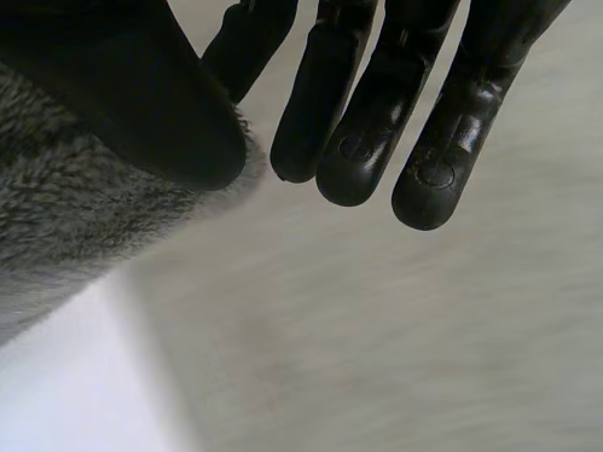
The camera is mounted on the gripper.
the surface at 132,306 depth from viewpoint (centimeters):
61.5
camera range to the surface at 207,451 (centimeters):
61.3
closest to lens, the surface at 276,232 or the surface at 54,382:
surface at 54,382
